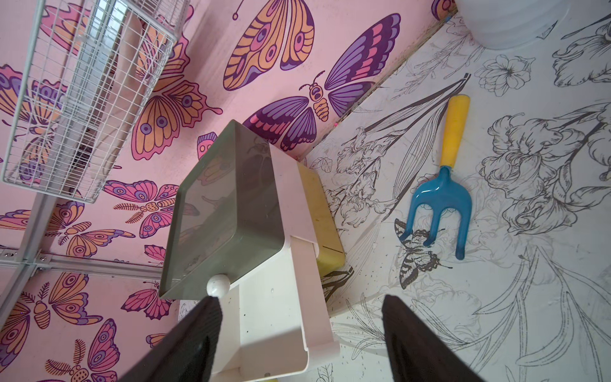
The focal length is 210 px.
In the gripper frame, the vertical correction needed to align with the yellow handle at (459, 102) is 0.052 m up.
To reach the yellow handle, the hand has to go right.
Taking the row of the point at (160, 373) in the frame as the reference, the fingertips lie above it.
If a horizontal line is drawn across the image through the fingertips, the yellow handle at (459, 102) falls above it.
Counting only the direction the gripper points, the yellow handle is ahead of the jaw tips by 0.259 m.
